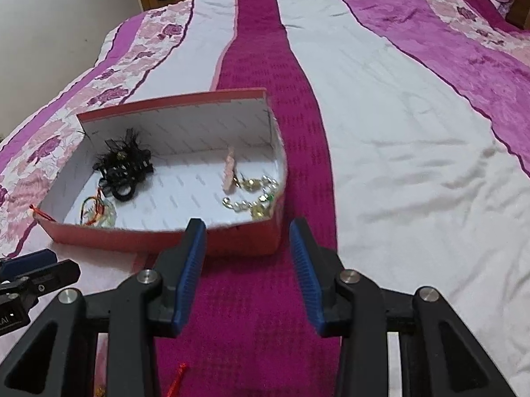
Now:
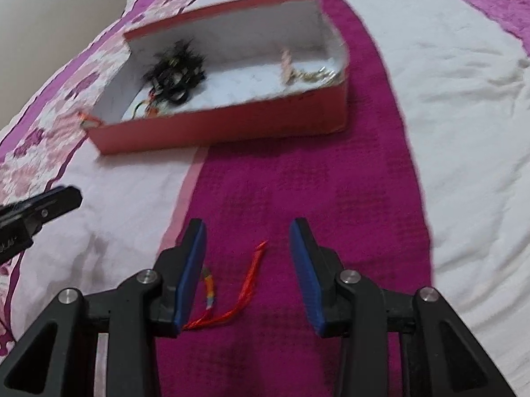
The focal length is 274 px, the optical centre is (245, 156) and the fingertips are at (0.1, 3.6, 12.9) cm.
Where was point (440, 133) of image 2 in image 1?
[379, 257]
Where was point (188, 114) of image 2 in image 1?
[126, 232]
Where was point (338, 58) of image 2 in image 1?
[281, 168]
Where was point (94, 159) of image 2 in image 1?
[47, 245]
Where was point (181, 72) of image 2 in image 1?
[128, 166]
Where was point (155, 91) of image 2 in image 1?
[104, 181]
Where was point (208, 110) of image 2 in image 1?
[144, 233]
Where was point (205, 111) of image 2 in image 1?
[141, 233]
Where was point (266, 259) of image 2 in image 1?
[187, 377]
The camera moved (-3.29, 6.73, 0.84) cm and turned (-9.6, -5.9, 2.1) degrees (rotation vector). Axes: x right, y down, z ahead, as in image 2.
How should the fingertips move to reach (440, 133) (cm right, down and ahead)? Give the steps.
Same point in image 1: (379, 257)
Lens distortion: too large to triangulate
Depth: about 18.7 cm
Right of the camera: about 16.4 cm
Down from the camera: about -2.0 cm
Offset = (right, down, depth) - fingertips = (16.4, -2.0, 18.7) - (0.1, 3.6, 12.9) = (16.3, -5.6, 5.8) cm
Between the fingers? no
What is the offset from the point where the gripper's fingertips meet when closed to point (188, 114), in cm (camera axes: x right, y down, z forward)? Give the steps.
Same point in image 1: (126, 232)
Lens distortion: too large to triangulate
Depth: about 22.6 cm
Right of the camera: about -4.8 cm
Down from the camera: about -3.6 cm
Offset = (right, down, depth) - fingertips = (-4.8, -3.6, 22.6) - (0.1, 3.6, 12.9) = (-4.9, -7.2, 9.7) cm
Between the fingers? no
